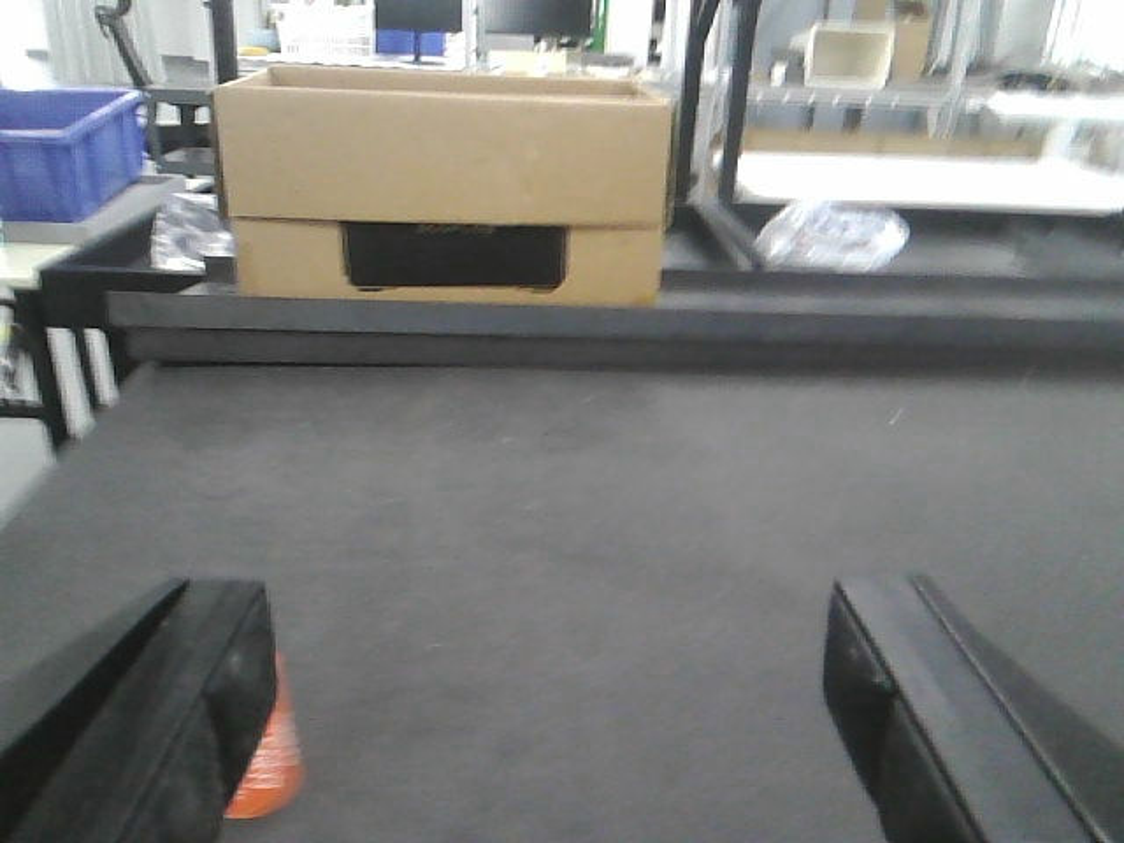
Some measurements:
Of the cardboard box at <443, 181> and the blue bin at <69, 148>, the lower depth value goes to the cardboard box.
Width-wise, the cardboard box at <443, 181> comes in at 0.457 m.
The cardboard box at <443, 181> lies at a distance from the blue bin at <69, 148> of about 0.864 m.
